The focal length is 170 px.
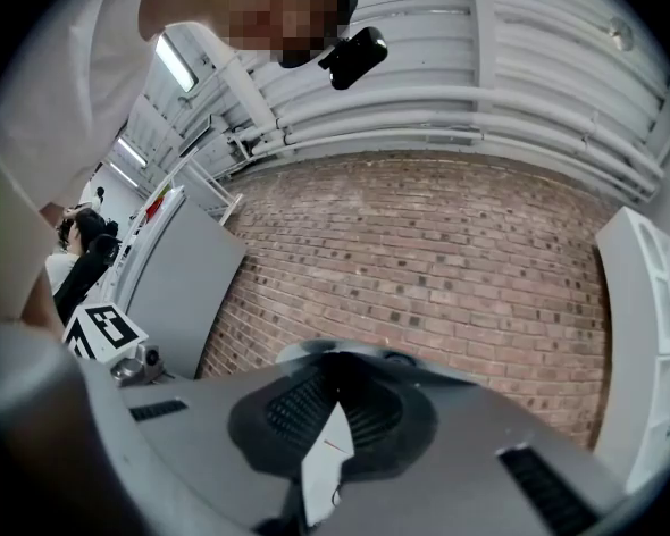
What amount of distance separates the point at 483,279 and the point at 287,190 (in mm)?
1470

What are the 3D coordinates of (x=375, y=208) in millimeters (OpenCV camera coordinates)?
(232, -345, 947)

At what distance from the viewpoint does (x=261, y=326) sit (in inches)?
34.34

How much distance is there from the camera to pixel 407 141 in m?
1.159

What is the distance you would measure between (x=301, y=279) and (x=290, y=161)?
1427mm

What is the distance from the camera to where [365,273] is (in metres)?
0.799

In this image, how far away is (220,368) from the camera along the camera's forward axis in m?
0.846

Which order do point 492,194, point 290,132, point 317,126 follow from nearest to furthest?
point 492,194 → point 317,126 → point 290,132

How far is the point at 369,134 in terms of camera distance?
1062mm

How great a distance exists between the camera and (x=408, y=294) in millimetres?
691

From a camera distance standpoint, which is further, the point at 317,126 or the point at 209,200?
the point at 209,200

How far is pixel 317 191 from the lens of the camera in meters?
1.202

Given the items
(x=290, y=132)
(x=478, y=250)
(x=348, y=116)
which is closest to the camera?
(x=478, y=250)

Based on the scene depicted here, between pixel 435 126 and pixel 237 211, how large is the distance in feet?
6.058

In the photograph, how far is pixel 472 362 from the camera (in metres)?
0.493

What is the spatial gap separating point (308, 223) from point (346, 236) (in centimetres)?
30.7

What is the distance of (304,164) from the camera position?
4.889 ft

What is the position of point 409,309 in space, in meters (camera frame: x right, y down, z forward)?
(0.305, 0.172, 0.666)

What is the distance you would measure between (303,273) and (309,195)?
0.632 m

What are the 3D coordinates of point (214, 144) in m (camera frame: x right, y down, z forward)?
(-1.553, -1.551, 1.648)

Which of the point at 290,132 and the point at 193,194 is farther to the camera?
the point at 193,194

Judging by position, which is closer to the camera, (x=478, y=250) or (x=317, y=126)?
(x=478, y=250)

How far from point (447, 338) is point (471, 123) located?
4.271 ft
